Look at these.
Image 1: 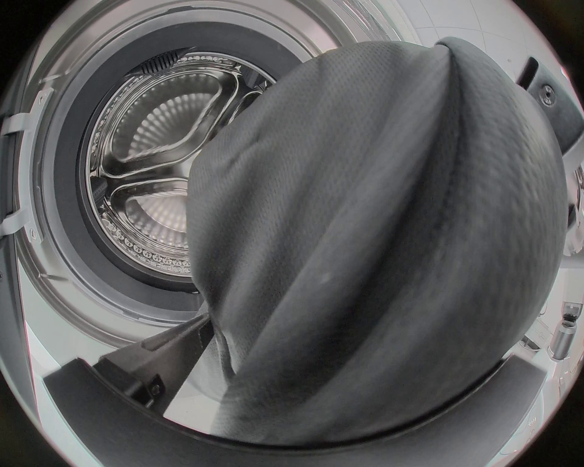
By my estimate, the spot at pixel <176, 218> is 355 mm from the camera.
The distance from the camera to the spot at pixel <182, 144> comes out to 278 mm.
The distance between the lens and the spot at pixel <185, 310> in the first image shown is 148 mm.
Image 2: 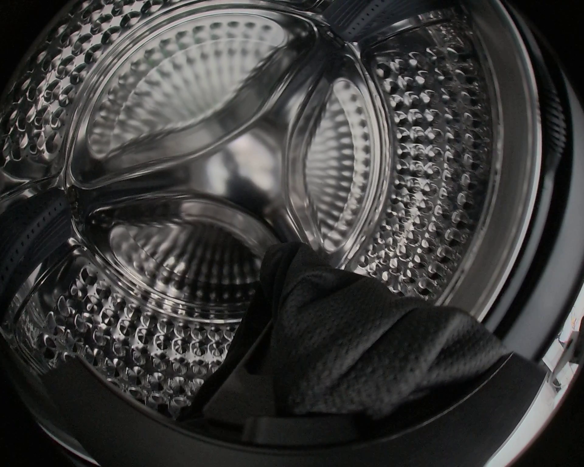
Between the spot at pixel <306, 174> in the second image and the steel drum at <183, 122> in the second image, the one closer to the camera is the steel drum at <183, 122> in the second image.
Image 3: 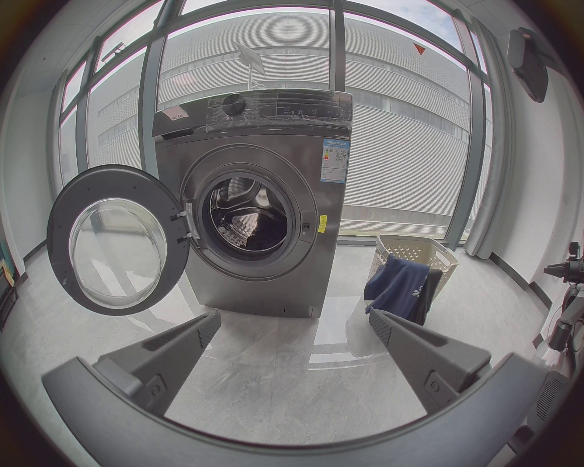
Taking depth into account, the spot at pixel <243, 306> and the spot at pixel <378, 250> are 651 mm apart.
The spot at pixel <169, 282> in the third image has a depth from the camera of 440 mm.
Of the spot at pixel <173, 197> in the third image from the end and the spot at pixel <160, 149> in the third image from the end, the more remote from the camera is the spot at pixel <173, 197> in the third image from the end.
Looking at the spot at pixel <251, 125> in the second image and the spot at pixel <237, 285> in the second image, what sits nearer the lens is the spot at pixel <251, 125> in the second image.
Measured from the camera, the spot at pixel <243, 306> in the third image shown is 645 mm away.
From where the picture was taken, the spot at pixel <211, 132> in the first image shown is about 300 mm away.
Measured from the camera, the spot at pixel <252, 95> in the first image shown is 326 mm away.
